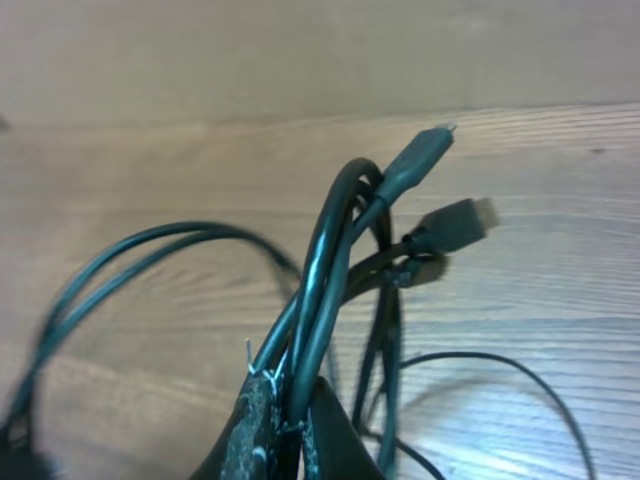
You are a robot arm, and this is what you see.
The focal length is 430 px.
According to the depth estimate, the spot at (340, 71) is 20.4 inches from the camera.
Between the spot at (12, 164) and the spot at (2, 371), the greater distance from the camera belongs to the spot at (12, 164).
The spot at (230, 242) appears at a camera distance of 19.8 inches.
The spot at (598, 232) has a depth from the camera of 15.9 inches.
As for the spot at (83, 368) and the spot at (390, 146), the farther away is the spot at (390, 146).
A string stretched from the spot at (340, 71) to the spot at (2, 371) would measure 20.8 inches.
